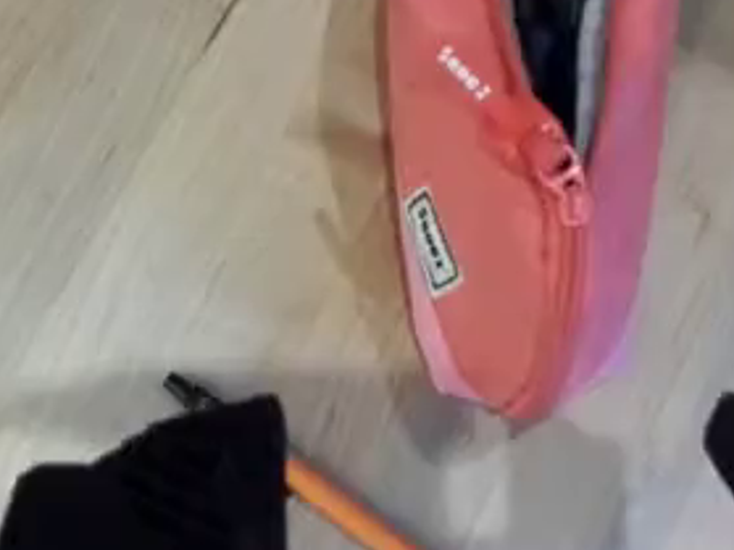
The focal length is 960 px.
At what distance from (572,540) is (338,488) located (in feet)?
0.302

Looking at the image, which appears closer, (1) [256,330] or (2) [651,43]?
(2) [651,43]

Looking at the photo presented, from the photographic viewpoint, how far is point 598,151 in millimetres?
307

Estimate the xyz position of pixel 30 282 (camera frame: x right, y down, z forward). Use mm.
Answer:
(-131, 3, 365)

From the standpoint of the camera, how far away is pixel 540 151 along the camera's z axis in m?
0.301

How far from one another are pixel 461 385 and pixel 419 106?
0.103m

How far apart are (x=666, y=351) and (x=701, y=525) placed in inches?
2.69

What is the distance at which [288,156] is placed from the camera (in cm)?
38.8

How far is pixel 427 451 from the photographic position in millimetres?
369

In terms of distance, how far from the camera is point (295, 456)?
36.2 cm

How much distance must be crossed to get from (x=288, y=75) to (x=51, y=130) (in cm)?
9.8

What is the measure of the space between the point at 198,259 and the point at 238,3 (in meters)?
0.108

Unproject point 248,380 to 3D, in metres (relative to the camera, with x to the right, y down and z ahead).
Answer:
(-0.046, 0.041, 0.366)

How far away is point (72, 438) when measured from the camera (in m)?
0.353

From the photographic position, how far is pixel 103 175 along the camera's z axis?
37.7cm

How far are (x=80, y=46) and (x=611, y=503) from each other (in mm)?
278

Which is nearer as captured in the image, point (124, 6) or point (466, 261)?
point (466, 261)

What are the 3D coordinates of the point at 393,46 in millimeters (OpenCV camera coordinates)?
(9, -82, 356)

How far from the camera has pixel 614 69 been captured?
31.7 cm

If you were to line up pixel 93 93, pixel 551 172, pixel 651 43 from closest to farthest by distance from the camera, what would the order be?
pixel 551 172
pixel 651 43
pixel 93 93

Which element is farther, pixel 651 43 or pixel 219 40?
pixel 219 40

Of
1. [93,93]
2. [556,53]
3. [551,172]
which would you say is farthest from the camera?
[93,93]

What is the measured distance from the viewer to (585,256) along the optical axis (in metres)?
0.302
